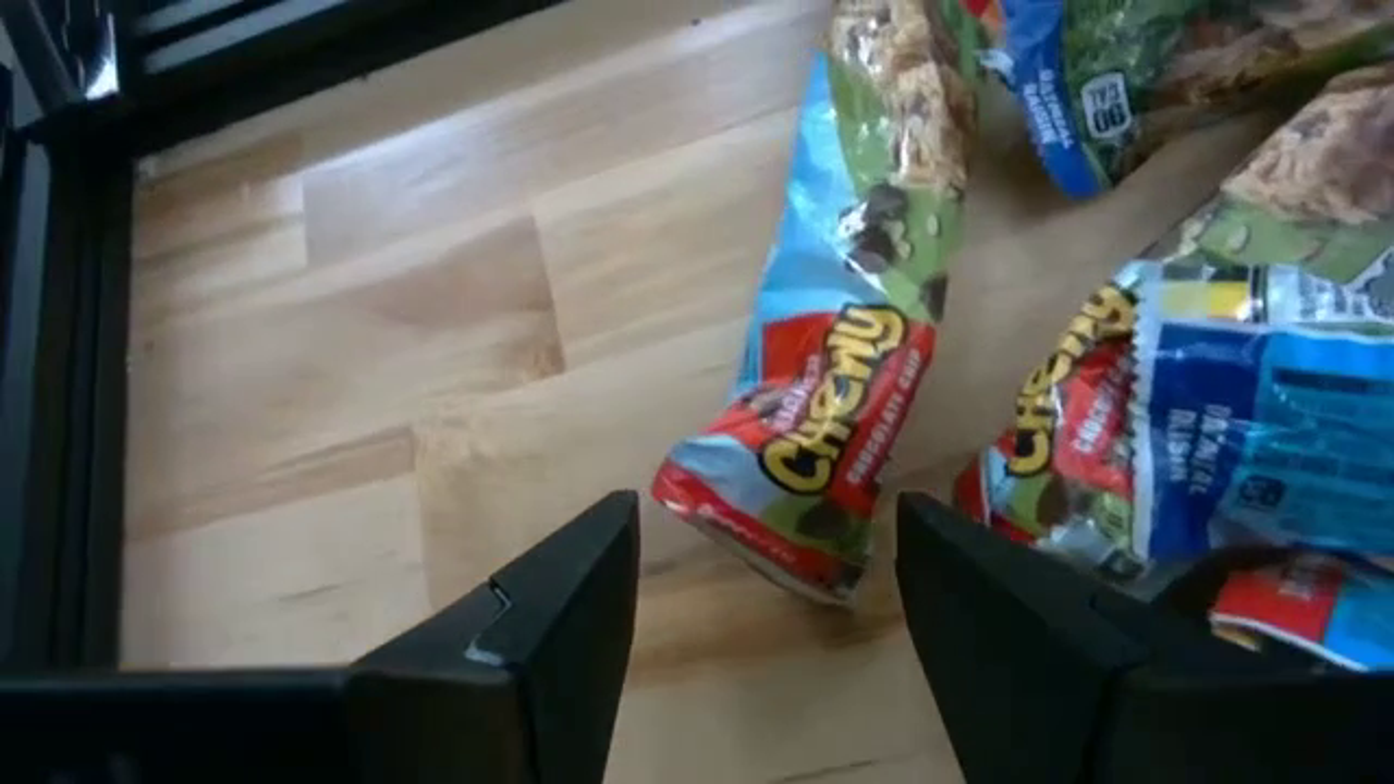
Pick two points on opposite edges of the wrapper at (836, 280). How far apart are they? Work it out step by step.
Real size: about 2.9 cm
Edge pixels: (770, 255), (939, 319)
Size in the image = sqrt((939 - 770)^2 + (319 - 255)^2) = 181 px
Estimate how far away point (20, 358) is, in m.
0.144
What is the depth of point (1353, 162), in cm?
10.0
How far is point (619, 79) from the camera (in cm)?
16.3
